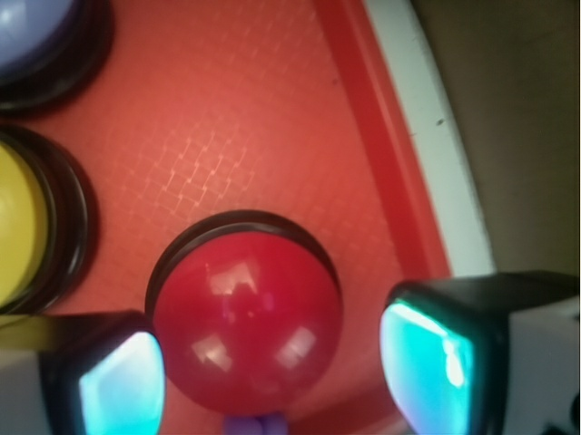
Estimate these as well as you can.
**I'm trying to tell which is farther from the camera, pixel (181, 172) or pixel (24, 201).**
Pixel (181, 172)

